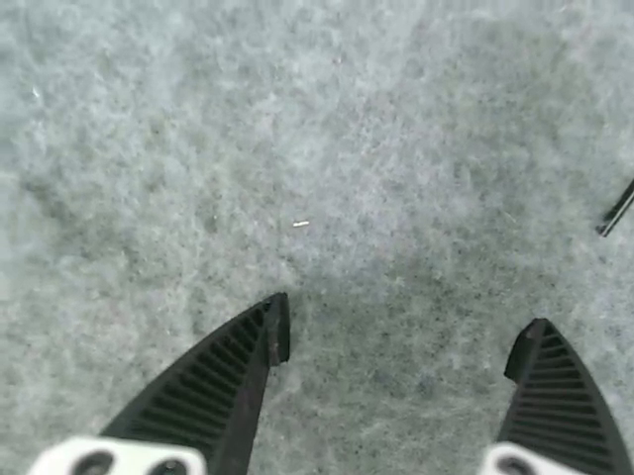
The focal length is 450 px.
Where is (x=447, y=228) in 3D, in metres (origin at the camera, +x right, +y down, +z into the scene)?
(0.035, -0.003, 0.130)

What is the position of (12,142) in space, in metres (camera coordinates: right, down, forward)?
(-0.077, -0.023, 0.109)

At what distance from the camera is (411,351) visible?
0.131 m

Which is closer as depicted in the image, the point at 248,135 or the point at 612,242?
the point at 248,135

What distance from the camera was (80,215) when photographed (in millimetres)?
113

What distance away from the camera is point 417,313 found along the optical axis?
131 mm

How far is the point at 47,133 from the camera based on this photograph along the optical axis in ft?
0.362

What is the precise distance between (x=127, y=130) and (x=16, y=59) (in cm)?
3.0

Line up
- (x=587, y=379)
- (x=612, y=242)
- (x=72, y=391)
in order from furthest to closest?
1. (x=612, y=242)
2. (x=72, y=391)
3. (x=587, y=379)

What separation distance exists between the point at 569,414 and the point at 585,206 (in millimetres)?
75

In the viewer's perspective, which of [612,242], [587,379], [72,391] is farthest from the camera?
[612,242]

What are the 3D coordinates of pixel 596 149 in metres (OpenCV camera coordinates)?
(0.082, -0.027, 0.137)

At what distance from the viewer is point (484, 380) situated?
0.445 ft

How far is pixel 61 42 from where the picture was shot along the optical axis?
4.31 inches

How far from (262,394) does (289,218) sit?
1.80 inches

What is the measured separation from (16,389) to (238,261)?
64 mm

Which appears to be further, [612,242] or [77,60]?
[612,242]

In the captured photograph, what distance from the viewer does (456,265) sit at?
13.2 centimetres

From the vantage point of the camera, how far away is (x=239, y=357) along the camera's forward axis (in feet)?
0.328

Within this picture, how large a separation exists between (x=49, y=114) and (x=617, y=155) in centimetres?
16.1

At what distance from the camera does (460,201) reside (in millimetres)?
130

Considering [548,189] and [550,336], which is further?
[548,189]

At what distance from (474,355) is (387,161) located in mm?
64
